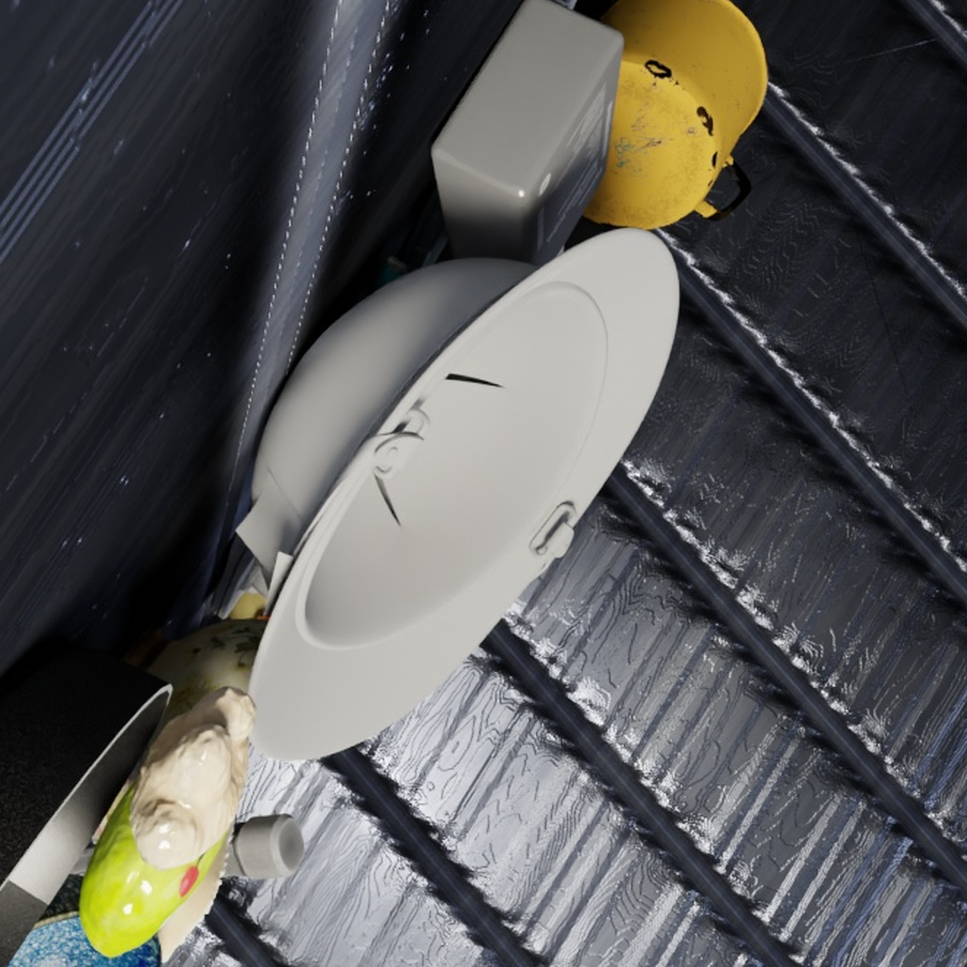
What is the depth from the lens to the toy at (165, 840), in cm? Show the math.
Edges: (225, 688), (119, 956)
Actual size parallel to the image plane ≈ 10.9 cm
Size in the image = √((225 - 119)² + (956 - 688)²) = 288 px
Focal length ≈ 1340 px
Depth = focal length · actual size / size in the image = 1340 · 10.9 / 288 = 50.7 cm
